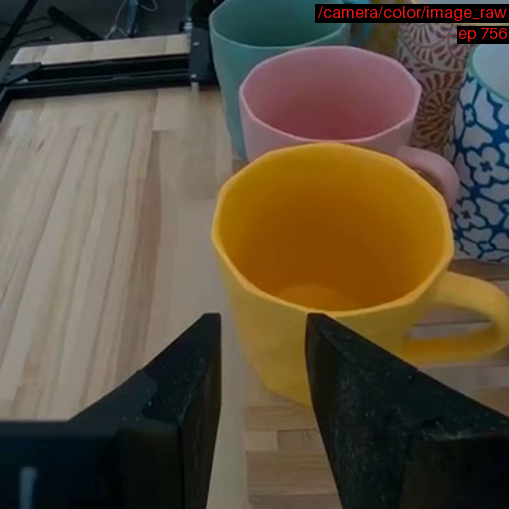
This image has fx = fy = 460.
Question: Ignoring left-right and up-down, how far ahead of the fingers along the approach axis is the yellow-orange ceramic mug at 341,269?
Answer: 12.4 cm

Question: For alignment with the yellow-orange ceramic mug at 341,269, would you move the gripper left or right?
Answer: right

